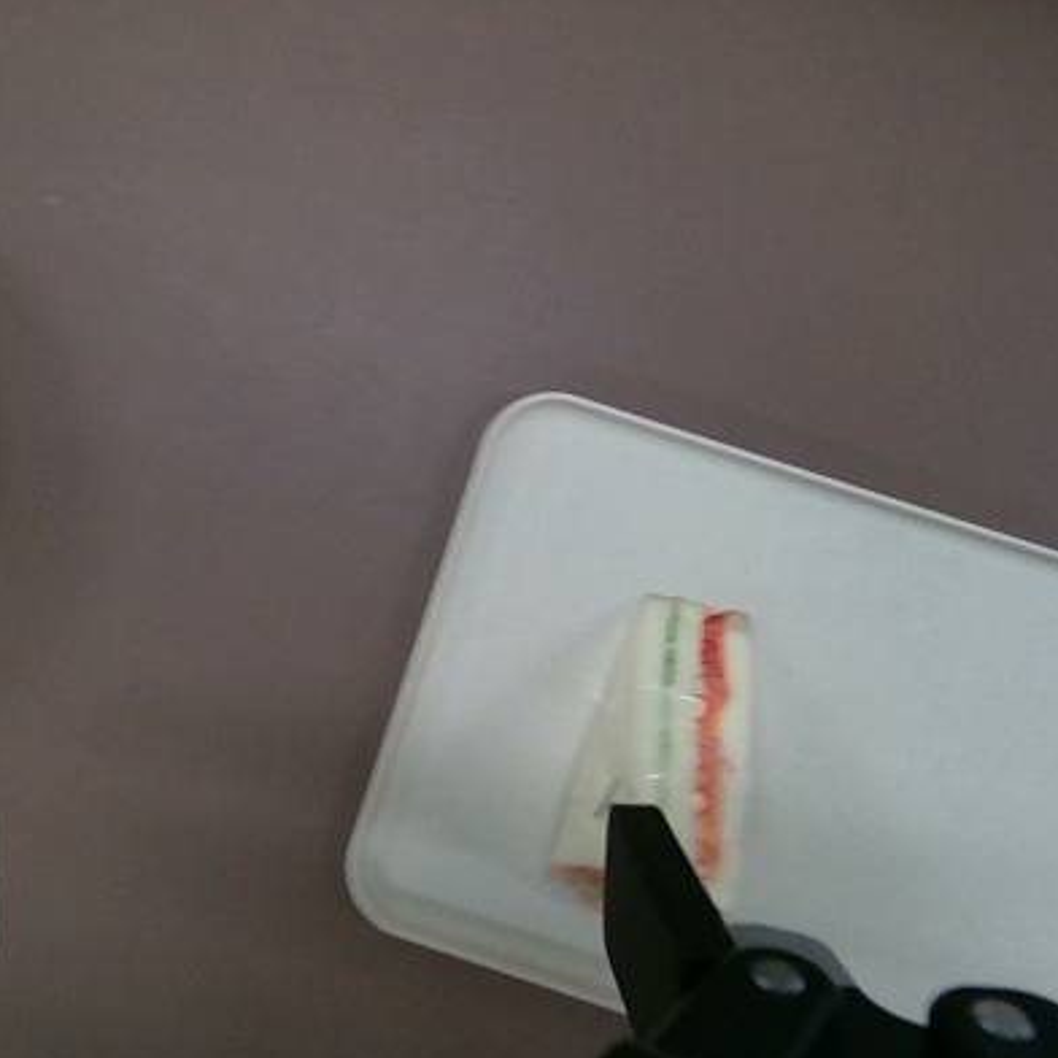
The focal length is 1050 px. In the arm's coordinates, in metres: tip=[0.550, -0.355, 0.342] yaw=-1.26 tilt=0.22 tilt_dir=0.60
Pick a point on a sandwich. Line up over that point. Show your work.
Sandwich: pixel (681, 740)
Where the gripper would land: (402, 621)
Gap right in the picture: about 0.128 m
Gap up in the picture: about -0.056 m
Picture right, in the arm's axes = (cos(yaw), sin(yaw)) = (cos(-1.26), sin(-1.26)) = (0.306, -0.952)
Picture up, in the arm's axes = (-sin(yaw), cos(yaw)) = (0.952, 0.306)
Move = gap right * picture right + gap up * picture up = 0.128 * (0.306, -0.952) + (-0.056) * (0.952, 0.306) = (-0.014, -0.139) m
New position = tip + move = (0.550, -0.355) + (-0.014, -0.139) = (0.536, -0.494) m
Length of the move = sqrt((-0.014)^2 + (-0.139)^2) = 0.140 m
Already lined up (within 0.02 m)? 0.140 >= 0.02, so no
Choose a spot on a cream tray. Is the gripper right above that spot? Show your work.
Cream tray: pixel (972, 684)
Where the gripper would land: (402, 621)
Gap right in the picture: about 0.263 m
Gap up in the picture: about -0.032 m
Picture right, in the arm's axes = (cos(yaw), sin(yaw)) = (cos(-1.26), sin(-1.26)) = (0.306, -0.952)
Picture up, in the arm's axes = (-sin(yaw), cos(yaw)) = (0.952, 0.306)
Move = gap right * picture right + gap up * picture up = 0.263 * (0.306, -0.952) + (-0.032) * (0.952, 0.306) = (0.050, -0.260) m
New position = tip + move = (0.550, -0.355) + (0.050, -0.260) = (0.600, -0.615) m
Length of the move = sqrt(0.050^2 + (-0.260)^2) = 0.265 m
Lined up (within 0.02 m)? 0.265 >= 0.02, so no
